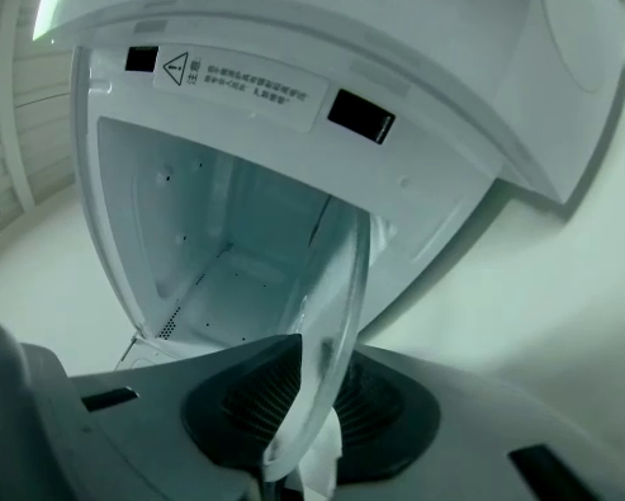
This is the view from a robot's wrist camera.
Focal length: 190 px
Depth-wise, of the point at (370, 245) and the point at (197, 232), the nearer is the point at (370, 245).
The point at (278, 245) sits forty-two centimetres from the camera.
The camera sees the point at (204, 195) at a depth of twenty-eight centimetres.
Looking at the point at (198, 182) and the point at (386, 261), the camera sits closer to the point at (386, 261).
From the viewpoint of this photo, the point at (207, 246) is thirty-five centimetres away.
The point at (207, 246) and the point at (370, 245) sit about thirty-four centimetres from each other.
